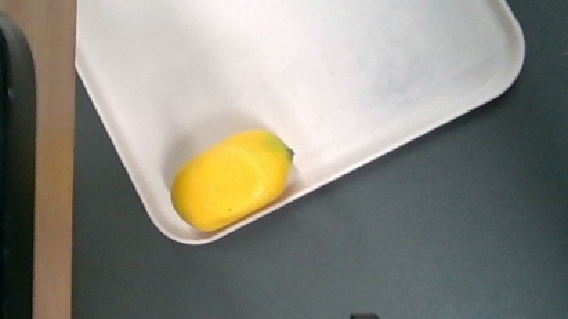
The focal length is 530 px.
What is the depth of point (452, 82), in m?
0.343
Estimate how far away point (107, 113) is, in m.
0.387
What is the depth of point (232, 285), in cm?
37.6
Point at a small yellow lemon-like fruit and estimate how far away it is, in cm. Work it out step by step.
Position in the image: (239, 174)
Edges: (176, 209), (289, 149)
Apparent size = √((289 − 176)² + (209 − 149)²) = 128 px
True size ≈ 8.2 cm
Depth = focal length × true size / apparent size = 530 × 8.2 / 128 = 34.0 cm
